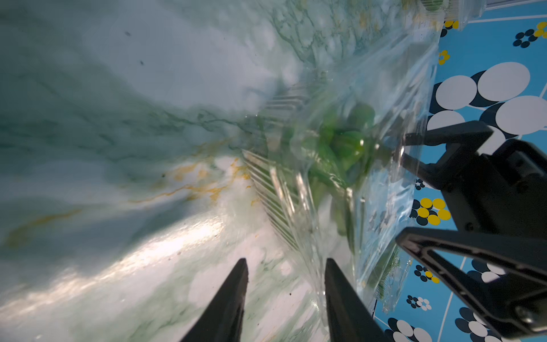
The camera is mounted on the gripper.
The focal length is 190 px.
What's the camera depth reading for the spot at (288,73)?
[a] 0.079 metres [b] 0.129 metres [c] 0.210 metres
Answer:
[b]
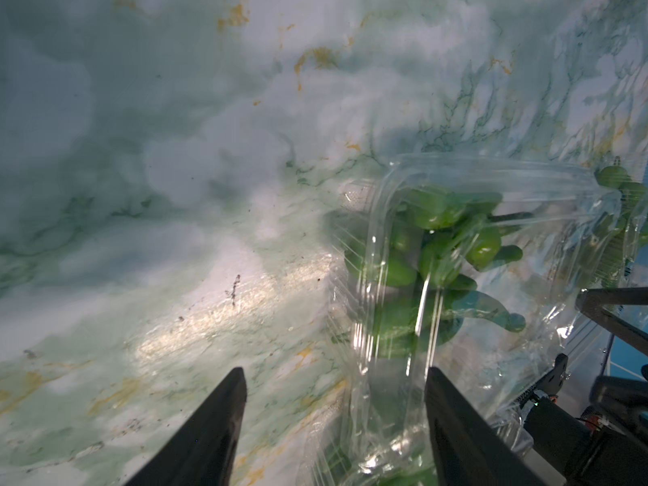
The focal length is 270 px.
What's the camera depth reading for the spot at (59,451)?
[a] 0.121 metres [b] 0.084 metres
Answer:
[a]
